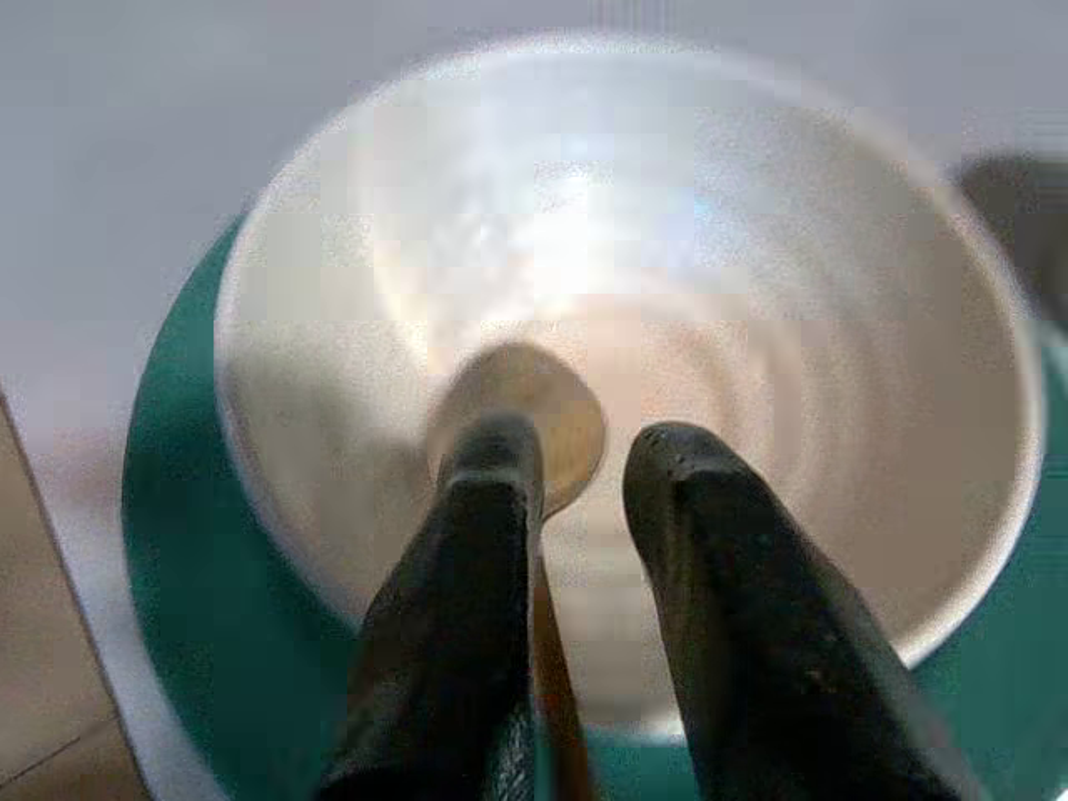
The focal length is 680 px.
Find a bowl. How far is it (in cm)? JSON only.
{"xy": [661, 212], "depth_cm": 16.6}
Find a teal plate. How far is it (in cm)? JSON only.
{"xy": [251, 654], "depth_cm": 13.4}
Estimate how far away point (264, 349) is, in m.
0.131
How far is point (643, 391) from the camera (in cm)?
16.8
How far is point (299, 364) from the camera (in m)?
0.138
